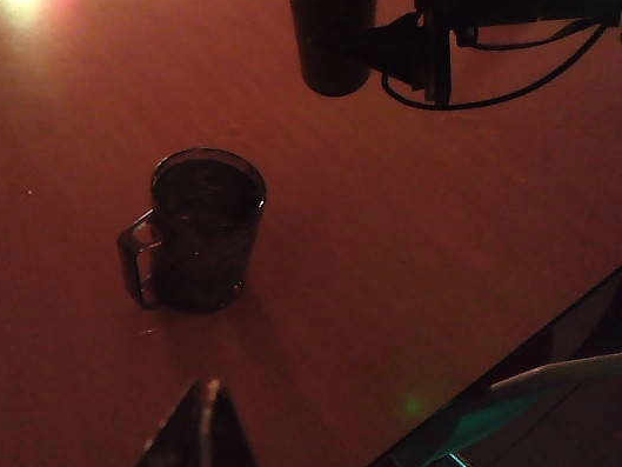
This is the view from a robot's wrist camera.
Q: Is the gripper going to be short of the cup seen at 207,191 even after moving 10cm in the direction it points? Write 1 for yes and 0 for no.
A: 1
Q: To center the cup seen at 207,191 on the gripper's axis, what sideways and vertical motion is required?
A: left by 2.8cm, then down by 11.0cm
